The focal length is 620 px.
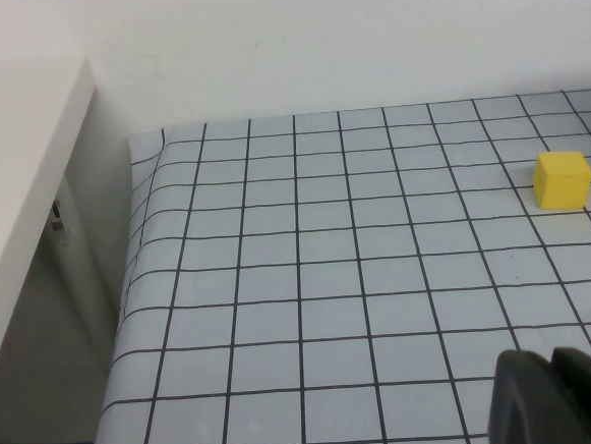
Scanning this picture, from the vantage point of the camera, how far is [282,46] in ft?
2.32

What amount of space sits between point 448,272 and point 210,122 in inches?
14.58

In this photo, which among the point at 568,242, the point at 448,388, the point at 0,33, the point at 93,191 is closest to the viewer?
the point at 448,388

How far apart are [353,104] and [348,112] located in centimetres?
2.1

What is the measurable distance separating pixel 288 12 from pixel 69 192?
340 mm

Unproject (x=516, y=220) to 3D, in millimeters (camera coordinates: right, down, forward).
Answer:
(211, -1, 592)

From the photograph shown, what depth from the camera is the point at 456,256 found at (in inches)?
21.94

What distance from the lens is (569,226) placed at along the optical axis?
58.0 cm

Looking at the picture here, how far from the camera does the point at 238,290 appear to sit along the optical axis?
540 millimetres

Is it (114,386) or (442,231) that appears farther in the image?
(442,231)

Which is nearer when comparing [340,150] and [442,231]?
[442,231]

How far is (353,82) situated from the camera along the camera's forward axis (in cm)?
74.1

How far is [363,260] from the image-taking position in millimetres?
562

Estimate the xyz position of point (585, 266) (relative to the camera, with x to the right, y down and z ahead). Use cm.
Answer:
(25.2, 3.9, 53.7)

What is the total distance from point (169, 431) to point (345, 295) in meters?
0.18

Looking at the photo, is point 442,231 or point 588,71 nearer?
point 442,231

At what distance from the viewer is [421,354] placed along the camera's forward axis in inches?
18.55

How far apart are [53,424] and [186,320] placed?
0.80 m

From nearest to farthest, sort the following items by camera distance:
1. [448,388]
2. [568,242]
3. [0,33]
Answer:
[448,388] < [568,242] < [0,33]

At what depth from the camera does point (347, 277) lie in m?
0.55

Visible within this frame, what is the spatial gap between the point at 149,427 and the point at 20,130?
0.31 m

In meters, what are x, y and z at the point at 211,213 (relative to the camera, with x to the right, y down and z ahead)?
(-0.086, -0.009, 0.632)

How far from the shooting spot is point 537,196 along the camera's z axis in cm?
61.0
